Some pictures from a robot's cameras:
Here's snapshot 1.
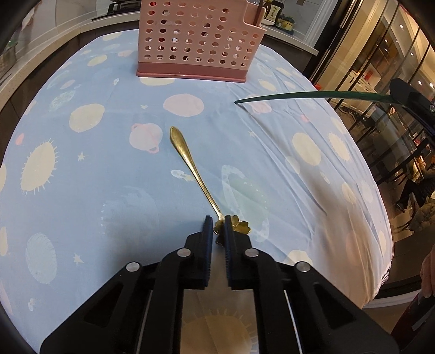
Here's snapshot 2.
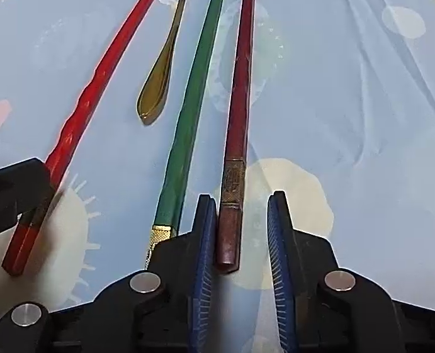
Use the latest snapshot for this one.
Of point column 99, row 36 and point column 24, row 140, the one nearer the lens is point column 24, row 140.
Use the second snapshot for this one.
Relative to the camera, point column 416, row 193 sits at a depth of 12 cm.
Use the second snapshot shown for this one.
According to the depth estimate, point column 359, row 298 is 7 cm from the camera.
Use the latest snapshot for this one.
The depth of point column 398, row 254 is 12 cm.
